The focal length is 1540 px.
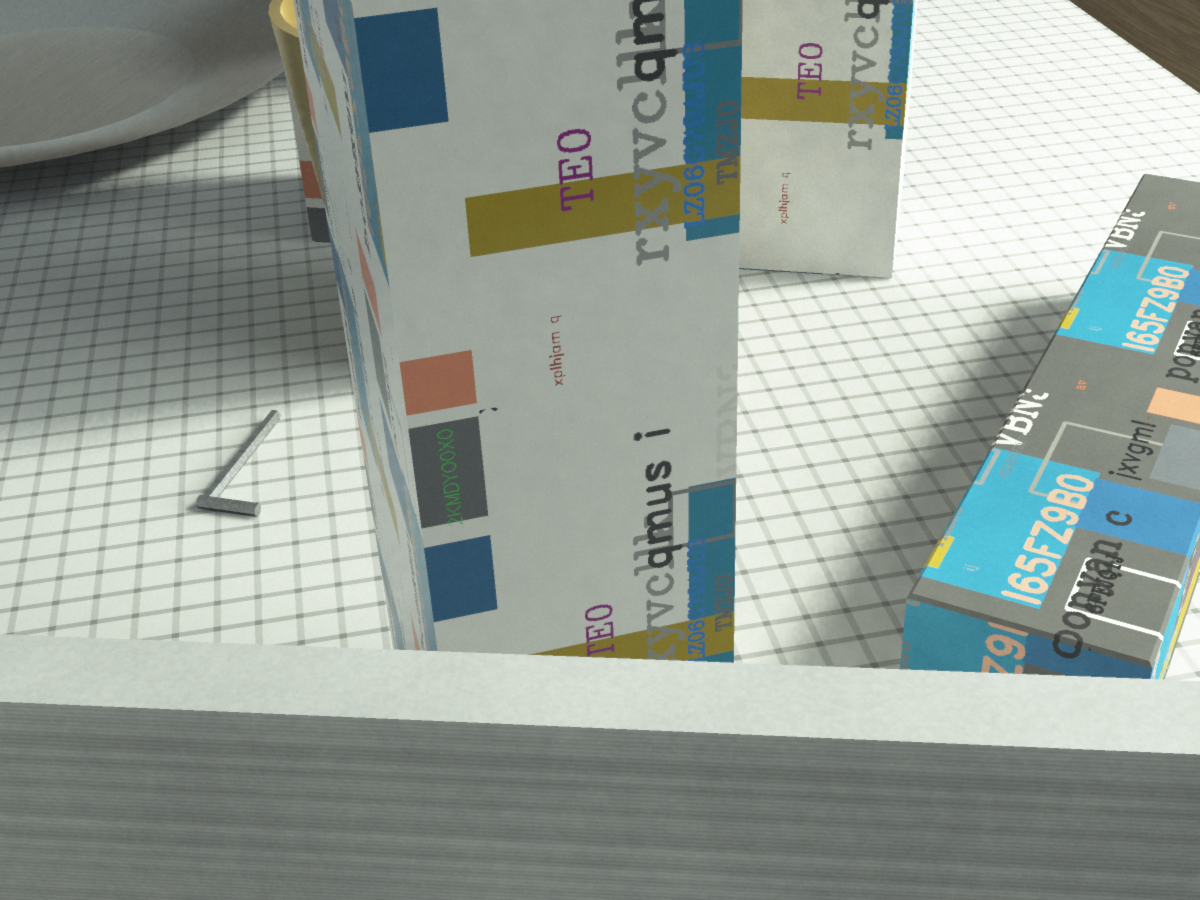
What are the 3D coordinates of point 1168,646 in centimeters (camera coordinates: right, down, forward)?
(11.0, 3.8, 30.0)

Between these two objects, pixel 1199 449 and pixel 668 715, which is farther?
pixel 1199 449

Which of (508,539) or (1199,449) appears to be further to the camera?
(1199,449)

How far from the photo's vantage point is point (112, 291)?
0.480m

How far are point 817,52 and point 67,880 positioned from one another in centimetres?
32.9

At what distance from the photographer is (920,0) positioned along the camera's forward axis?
2.205ft

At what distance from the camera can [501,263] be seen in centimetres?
17.0

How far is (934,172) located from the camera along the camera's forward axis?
52.8 centimetres

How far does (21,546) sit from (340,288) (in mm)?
154

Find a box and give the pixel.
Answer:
(1086, 479)

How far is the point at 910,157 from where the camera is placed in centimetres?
53.9

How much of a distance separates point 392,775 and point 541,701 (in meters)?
0.017

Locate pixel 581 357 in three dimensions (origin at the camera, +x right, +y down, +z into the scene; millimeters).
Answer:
(-2, -11, 180)

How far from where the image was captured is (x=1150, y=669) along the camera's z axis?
27.0 cm

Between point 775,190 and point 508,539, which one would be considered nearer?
point 508,539

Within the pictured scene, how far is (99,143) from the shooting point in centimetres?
53.8

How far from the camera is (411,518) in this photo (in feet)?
0.657

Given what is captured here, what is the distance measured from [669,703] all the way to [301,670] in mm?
38
